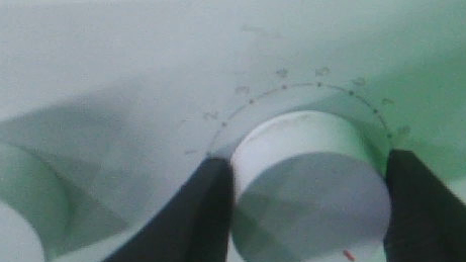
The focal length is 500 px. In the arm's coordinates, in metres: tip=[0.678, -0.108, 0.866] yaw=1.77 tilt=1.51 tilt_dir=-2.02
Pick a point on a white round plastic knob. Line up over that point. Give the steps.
White round plastic knob: pixel (309, 187)
Going straight down, the gripper lands at: (300, 194)
Offset right in the picture ~ 0.015 m
Offset up in the picture ~ 0.001 m
Picture right, in the arm's axes = (cos(yaw), sin(yaw)) = (cos(1.77), sin(1.77)) = (-0.198, 0.980)
Picture up, in the arm's axes = (-sin(yaw), cos(yaw)) = (-0.980, -0.198)
Move = offset right * picture right + offset up * picture up = 0.015 * (-0.198, 0.980) + 0.001 * (-0.980, -0.198) = (-0.004, 0.015) m
Goal = tip + move = (0.678, -0.108) + (-0.004, 0.015) = (0.674, -0.093) m
Length of the move = sqrt((-0.004)**2 + 0.015**2) = 0.016 m
Lined up before moving (within 0.02 m)? 0.016 < 0.02, so yes
